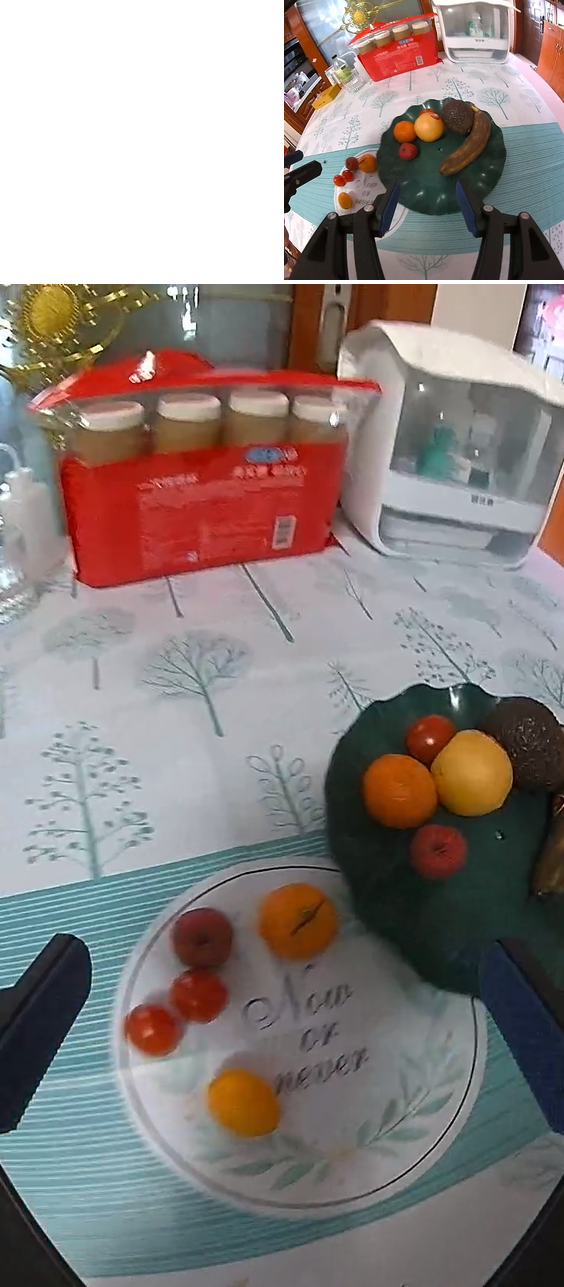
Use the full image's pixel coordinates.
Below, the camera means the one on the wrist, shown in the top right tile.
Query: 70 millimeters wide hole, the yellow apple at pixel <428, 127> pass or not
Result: yep
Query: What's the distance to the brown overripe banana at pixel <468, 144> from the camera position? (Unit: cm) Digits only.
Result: 20.7
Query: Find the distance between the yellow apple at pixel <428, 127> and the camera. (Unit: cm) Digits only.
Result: 22.5
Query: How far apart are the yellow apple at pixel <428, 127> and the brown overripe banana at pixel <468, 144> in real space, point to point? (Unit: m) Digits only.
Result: 0.074
